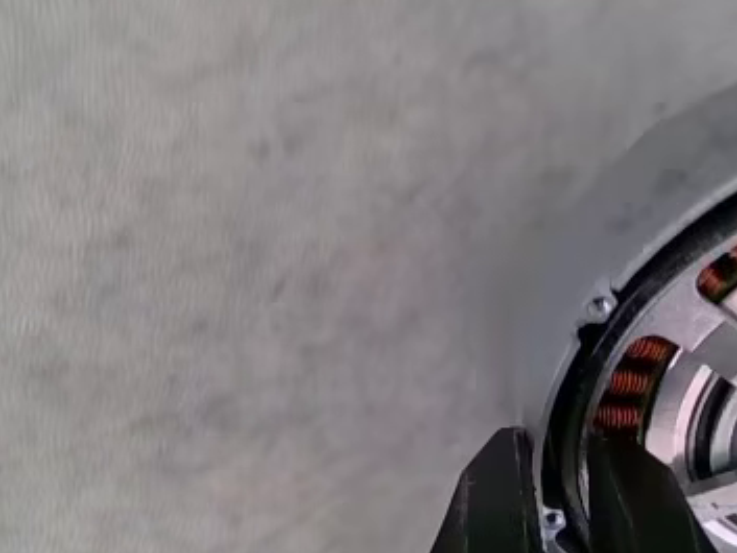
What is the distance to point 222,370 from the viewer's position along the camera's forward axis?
0.141m

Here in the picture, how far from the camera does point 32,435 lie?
0.134 meters

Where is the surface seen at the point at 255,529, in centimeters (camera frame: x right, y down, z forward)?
(-1.9, 4.4, 14.4)

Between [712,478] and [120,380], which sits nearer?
[712,478]

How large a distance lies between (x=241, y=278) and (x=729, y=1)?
0.103m

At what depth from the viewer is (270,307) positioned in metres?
0.142

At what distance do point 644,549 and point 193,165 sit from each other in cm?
9.5

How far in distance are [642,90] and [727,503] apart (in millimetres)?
84

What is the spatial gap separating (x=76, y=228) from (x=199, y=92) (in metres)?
0.029

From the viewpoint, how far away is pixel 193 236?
5.43 inches

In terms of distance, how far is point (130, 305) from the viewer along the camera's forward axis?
13.7 cm

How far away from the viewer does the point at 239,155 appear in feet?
0.454

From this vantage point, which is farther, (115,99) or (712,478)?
(115,99)

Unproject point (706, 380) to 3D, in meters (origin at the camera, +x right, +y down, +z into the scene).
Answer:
(0.039, 0.012, 0.092)

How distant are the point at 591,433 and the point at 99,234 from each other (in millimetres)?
84

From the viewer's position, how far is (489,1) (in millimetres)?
143

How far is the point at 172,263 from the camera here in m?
0.138

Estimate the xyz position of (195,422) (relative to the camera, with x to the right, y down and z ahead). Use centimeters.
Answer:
(-2.8, 2.5, 14.0)

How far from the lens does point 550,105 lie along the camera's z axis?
14.7 centimetres

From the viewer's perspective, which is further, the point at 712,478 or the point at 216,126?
the point at 216,126
